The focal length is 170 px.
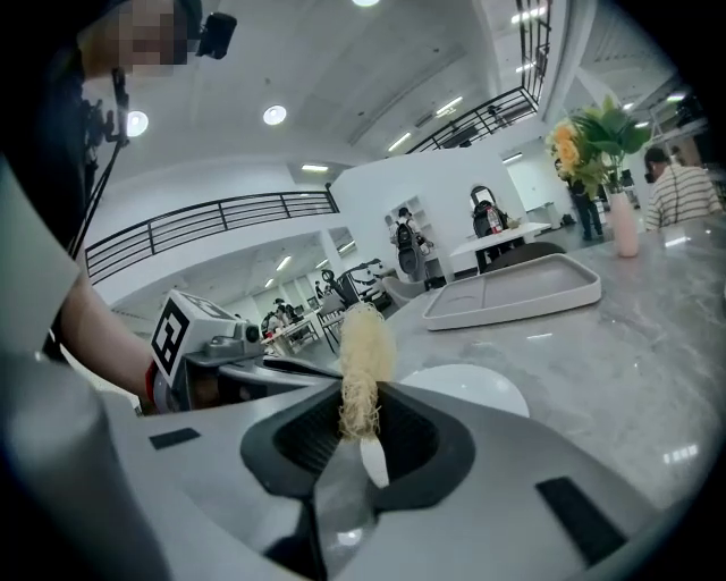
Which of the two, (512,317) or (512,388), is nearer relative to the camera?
(512,388)

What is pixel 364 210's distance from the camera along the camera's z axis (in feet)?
13.16

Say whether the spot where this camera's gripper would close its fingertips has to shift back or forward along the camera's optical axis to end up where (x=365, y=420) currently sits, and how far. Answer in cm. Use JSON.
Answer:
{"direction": "back", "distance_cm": 2.2}

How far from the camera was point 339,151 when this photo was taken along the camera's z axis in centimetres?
524.1

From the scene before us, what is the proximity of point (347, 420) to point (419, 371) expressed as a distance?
162mm

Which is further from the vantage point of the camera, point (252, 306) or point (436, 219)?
point (252, 306)

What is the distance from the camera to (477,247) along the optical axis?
3.283ft

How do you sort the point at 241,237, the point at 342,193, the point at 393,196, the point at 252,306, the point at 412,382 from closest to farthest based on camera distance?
1. the point at 412,382
2. the point at 241,237
3. the point at 393,196
4. the point at 342,193
5. the point at 252,306

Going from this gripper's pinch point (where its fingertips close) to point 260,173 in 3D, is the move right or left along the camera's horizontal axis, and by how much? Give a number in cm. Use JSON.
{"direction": "left", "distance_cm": 252.8}

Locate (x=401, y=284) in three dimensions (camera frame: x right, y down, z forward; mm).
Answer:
(273, -73, 1218)

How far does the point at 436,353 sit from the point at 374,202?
4.18m

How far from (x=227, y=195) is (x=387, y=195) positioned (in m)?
3.50

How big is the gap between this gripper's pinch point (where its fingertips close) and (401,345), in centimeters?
23.9

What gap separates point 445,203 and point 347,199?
2.57m

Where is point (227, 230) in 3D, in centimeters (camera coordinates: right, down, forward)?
(-261.4, -122.3, 266.2)

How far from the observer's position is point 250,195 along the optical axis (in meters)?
3.05

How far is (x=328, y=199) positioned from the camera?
450.8cm

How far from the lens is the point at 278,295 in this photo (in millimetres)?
5477

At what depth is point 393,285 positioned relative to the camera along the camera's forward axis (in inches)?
45.07

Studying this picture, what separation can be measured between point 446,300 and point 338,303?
2202 mm

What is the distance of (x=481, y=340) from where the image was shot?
0.22 metres

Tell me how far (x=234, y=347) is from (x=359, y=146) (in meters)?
8.06

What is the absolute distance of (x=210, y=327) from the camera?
0.12m

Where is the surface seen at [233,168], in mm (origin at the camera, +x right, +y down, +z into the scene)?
(-3005, -2909, 2824)

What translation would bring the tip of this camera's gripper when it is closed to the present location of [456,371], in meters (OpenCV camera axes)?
(0.117, 0.038, 0.070)

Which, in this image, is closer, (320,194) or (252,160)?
(252,160)

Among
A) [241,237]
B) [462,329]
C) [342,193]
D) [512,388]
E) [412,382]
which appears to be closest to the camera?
[512,388]
